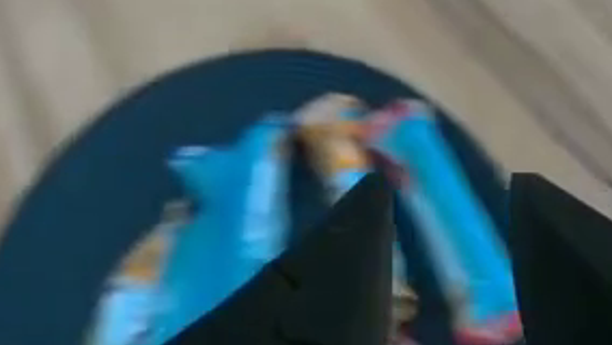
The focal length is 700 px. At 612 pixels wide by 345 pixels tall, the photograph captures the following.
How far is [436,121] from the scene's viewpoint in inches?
14.98

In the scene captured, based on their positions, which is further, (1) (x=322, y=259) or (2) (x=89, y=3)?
(2) (x=89, y=3)

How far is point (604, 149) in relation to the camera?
1.122ft

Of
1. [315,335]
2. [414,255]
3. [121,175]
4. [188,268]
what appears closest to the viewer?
[315,335]

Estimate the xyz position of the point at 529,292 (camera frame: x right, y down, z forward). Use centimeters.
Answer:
(3.0, 1.6, 9.3)

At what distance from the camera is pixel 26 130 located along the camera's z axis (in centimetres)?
51.8

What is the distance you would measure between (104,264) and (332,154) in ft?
0.548

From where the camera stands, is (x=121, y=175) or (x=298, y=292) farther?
(x=121, y=175)

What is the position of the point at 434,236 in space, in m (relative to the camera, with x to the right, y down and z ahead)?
(0.064, 0.031, 0.348)

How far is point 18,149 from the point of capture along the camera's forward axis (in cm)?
51.7

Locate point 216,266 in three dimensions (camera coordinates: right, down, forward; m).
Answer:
(-0.046, 0.049, 0.397)

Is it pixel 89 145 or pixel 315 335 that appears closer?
pixel 315 335

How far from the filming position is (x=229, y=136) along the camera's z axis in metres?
0.438

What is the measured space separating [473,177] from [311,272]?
300 mm

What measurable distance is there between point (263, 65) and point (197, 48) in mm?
58

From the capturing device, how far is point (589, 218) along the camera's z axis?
85mm

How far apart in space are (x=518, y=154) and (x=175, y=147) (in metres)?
0.214

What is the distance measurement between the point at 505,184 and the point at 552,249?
28.5 cm

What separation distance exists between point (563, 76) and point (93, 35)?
0.333 meters

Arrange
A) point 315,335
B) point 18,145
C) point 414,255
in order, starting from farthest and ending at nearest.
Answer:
point 18,145, point 414,255, point 315,335

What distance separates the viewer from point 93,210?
46.9 centimetres

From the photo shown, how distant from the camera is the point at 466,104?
14.99 inches

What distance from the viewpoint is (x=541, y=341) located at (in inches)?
3.52
